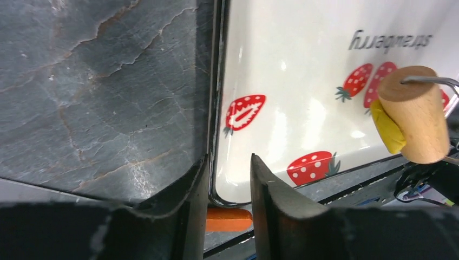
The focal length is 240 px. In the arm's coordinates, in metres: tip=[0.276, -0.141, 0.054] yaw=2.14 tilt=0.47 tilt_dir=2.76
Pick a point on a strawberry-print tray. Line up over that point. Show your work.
Strawberry-print tray: pixel (309, 53)
Going straight down, the gripper lands at: (212, 129)
Gap right in the picture ≈ 0.083 m
Gap up in the picture ≈ 0.045 m
Picture right, in the arm's axes = (cos(yaw), sin(yaw)) = (cos(2.14), sin(2.14)) = (-0.539, 0.842)
Picture up, in the arm's axes = (-sin(yaw), cos(yaw)) = (-0.842, -0.539)
Move = gap right * picture right + gap up * picture up = 0.083 * (-0.539, 0.842) + 0.045 * (-0.842, -0.539) = (-0.083, 0.046) m
Target = tip + move = (0.276, -0.141) + (-0.083, 0.046) = (0.193, -0.095) m
Distance to move = sqrt((-0.083)^2 + 0.046^2) = 0.095 m
Lined up before moving (within 0.02 m)? 0.095 >= 0.02, so no
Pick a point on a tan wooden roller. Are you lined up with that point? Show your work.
Tan wooden roller: pixel (410, 100)
Going straight down, the gripper lands at: (212, 129)
Gap right in the picture ≈ 0.144 m
Gap up in the picture ≈ 0.019 m
Picture right, in the arm's axes = (cos(yaw), sin(yaw)) = (cos(2.14), sin(2.14)) = (-0.539, 0.842)
Picture up, in the arm's axes = (-sin(yaw), cos(yaw)) = (-0.842, -0.539)
Move = gap right * picture right + gap up * picture up = 0.144 * (-0.539, 0.842) + 0.019 * (-0.842, -0.539) = (-0.094, 0.111) m
Target = tip + move = (0.276, -0.141) + (-0.094, 0.111) = (0.182, -0.030) m
Distance to move = sqrt((-0.094)^2 + 0.111^2) = 0.145 m
Lined up (within 0.02 m)? 0.145 >= 0.02, so no
